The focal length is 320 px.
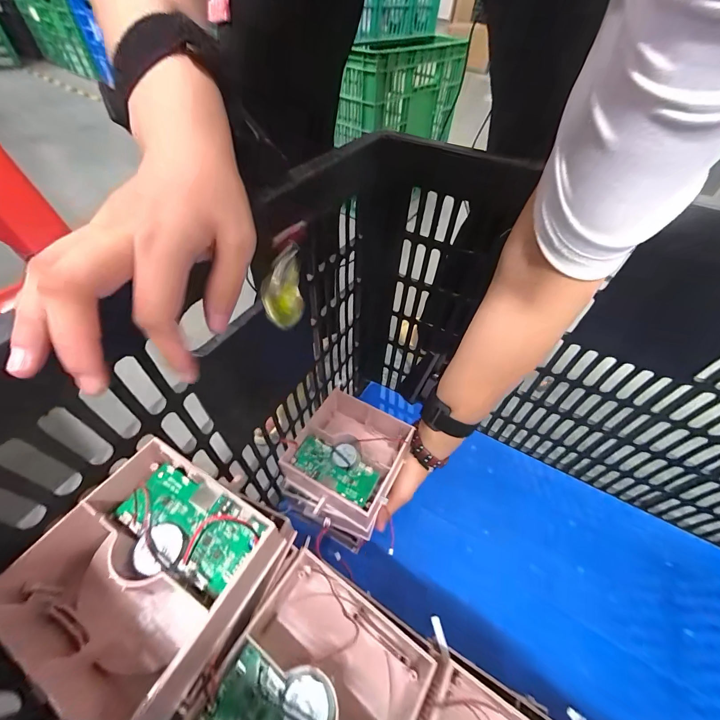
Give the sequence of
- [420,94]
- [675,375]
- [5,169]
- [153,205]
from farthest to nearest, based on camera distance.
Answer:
[420,94]
[5,169]
[675,375]
[153,205]

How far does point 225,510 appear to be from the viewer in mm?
194

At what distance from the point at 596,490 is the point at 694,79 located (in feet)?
1.731

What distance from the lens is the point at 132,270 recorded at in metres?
0.149

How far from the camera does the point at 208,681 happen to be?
0.572ft

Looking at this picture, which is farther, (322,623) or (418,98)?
(418,98)

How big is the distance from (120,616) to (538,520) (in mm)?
506

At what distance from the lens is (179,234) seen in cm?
15.1

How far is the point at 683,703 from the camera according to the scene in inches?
13.41

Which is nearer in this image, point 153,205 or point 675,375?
point 153,205

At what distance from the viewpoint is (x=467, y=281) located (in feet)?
1.265

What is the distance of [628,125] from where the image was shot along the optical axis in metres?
0.153

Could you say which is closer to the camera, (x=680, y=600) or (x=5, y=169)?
(x=680, y=600)

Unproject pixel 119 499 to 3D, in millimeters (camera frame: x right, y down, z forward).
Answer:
(-154, 89, 205)

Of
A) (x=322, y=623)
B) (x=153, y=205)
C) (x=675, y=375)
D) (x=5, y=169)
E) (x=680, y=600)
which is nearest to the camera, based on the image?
(x=153, y=205)

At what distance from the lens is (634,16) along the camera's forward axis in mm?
143

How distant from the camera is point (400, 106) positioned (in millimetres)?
878

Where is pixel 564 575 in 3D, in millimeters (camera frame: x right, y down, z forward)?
(274, 289, 430)

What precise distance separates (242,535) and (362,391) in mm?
429

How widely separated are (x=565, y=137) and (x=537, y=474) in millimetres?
476

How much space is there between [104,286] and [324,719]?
24.7cm

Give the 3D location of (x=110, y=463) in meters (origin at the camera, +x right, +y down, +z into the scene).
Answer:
(-0.155, 0.064, 0.199)

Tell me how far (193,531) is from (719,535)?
660 millimetres
